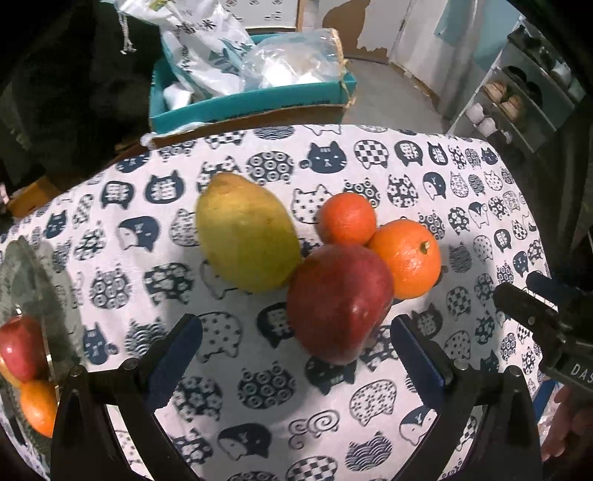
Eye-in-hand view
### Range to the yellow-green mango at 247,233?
Looks like 5 in.

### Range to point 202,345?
Looks like 6 in.

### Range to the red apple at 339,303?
Looks like 4 in.

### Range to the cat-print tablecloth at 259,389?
Looks like 6 in.

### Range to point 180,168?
Looks like 7 in.

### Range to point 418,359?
Looks like 3 in.

